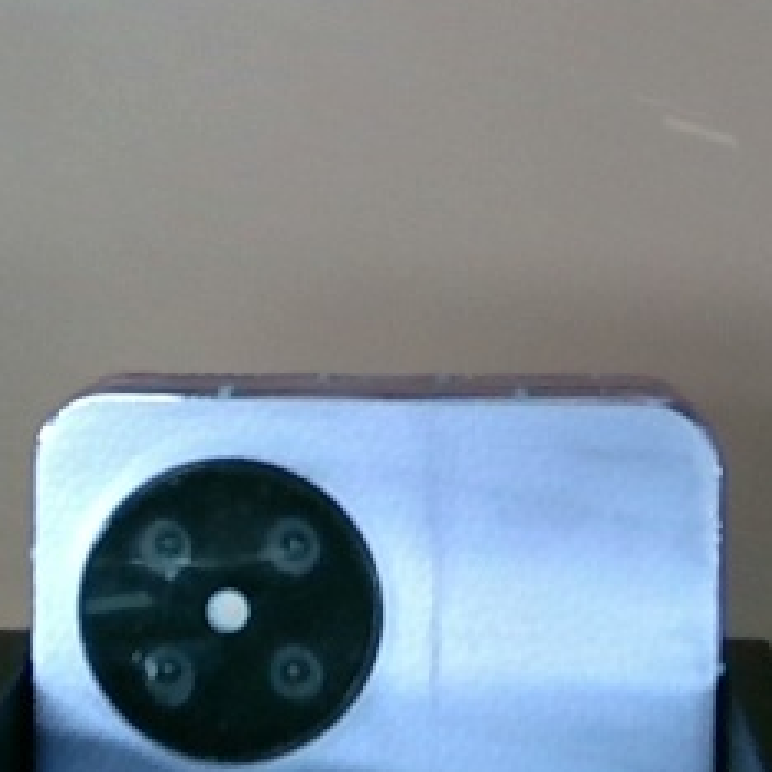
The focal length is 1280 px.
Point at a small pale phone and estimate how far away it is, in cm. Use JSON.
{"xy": [377, 635], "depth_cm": 13.1}
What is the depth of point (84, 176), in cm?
34.2
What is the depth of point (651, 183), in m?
0.340
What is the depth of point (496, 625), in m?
0.133
